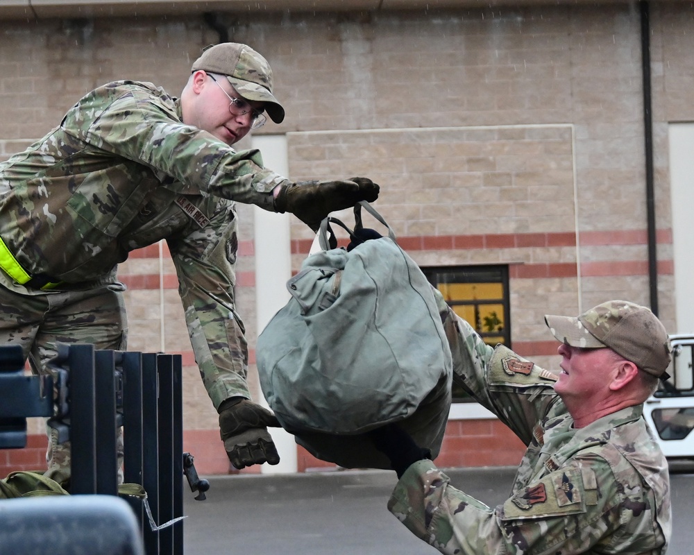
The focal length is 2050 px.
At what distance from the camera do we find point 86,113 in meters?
6.05

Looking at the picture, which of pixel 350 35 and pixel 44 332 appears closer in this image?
pixel 44 332

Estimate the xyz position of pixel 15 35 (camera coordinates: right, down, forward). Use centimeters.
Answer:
(-374, -273, 2315)

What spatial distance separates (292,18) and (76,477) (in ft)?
65.9

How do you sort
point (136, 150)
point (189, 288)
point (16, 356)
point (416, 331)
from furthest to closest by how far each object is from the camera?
point (189, 288) → point (136, 150) → point (416, 331) → point (16, 356)

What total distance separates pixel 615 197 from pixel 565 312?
148 centimetres

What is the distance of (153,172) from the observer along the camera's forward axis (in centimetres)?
606

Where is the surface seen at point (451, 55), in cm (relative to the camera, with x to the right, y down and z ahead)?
(119, -253, 2333)

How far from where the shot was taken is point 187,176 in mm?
5203

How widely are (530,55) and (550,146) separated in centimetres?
107

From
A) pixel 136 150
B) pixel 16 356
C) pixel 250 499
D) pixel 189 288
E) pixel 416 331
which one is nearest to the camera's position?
pixel 16 356

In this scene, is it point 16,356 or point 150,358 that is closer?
point 16,356

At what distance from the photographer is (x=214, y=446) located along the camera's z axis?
23.0m

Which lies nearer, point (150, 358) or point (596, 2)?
point (150, 358)

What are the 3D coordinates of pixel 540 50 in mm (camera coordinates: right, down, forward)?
(2204, -2584, 23390)

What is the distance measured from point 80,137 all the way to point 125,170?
165 mm

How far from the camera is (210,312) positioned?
670cm

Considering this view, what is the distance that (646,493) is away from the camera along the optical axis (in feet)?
16.0

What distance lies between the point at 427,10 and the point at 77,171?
17.5 meters

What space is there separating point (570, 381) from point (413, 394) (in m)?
1.01

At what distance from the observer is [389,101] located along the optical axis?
76.4 feet

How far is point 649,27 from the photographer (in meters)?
23.4

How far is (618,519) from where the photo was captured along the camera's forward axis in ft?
15.8
